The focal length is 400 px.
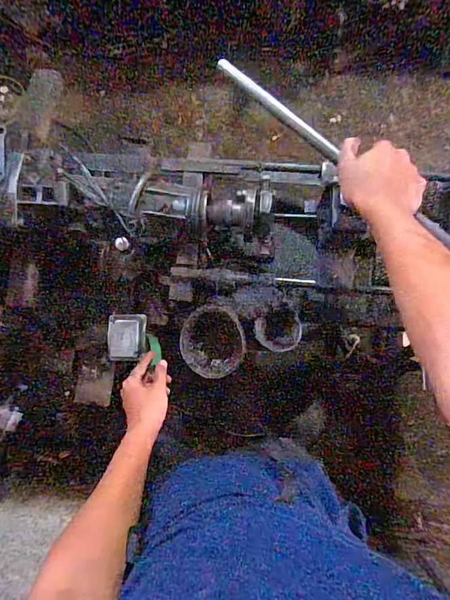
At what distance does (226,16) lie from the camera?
4.335 feet

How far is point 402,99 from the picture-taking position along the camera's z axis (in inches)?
54.35

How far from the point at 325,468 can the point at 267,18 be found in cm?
140.1

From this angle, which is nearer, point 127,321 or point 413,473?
point 413,473

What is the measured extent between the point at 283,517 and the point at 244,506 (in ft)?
0.172

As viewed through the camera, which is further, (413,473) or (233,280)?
(233,280)

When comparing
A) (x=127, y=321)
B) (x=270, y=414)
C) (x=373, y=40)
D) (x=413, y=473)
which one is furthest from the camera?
(x=373, y=40)

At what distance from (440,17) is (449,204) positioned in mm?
961

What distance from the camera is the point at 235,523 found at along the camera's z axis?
20.38 inches

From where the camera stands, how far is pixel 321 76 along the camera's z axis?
1389 mm

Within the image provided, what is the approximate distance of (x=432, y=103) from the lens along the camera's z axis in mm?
1375

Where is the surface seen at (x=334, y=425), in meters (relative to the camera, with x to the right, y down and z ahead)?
(0.169, 0.194, 0.620)

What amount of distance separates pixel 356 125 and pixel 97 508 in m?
1.417

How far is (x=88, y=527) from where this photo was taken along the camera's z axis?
42.7 centimetres

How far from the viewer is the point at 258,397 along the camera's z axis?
68.3 cm

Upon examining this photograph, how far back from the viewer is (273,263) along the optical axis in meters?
0.676

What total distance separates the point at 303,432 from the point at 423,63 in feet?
4.396

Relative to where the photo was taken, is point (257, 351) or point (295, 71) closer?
point (257, 351)

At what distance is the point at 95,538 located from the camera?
418mm

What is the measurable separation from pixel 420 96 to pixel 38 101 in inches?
47.91

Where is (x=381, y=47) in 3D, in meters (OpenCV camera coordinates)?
(0.516, -0.833, 1.321)

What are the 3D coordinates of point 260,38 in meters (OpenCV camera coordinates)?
(0.120, -0.881, 1.354)

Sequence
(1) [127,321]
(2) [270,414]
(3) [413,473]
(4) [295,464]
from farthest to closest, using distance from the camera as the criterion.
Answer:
1. (1) [127,321]
2. (2) [270,414]
3. (4) [295,464]
4. (3) [413,473]
